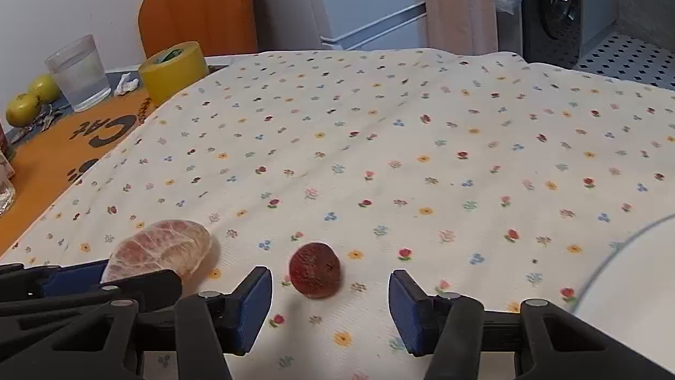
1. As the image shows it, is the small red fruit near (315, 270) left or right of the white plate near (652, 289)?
left
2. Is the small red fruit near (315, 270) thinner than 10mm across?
No.
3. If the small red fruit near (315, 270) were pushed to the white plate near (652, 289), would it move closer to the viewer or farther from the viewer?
closer
